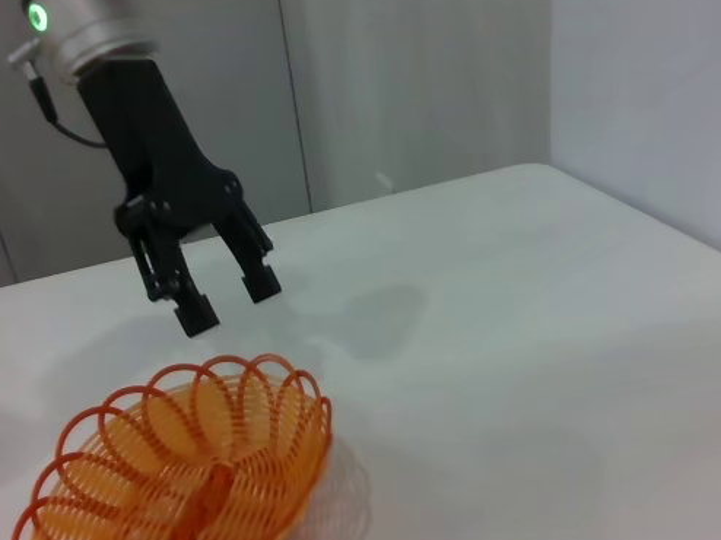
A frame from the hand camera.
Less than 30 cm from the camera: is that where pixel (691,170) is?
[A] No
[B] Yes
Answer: A
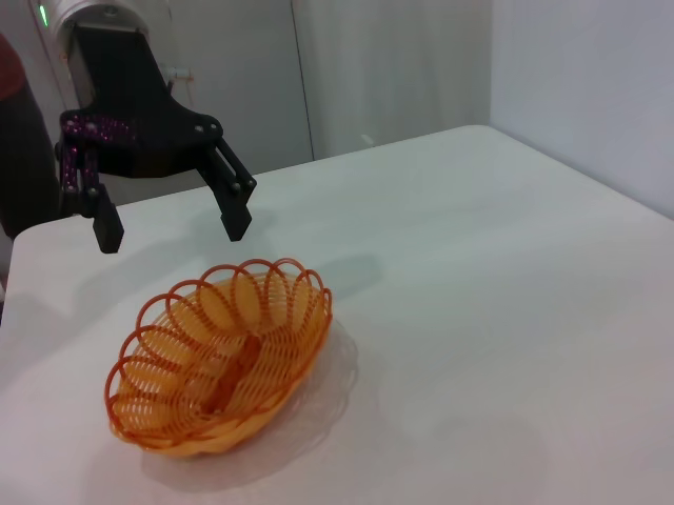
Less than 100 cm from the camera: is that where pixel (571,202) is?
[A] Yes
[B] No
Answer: A
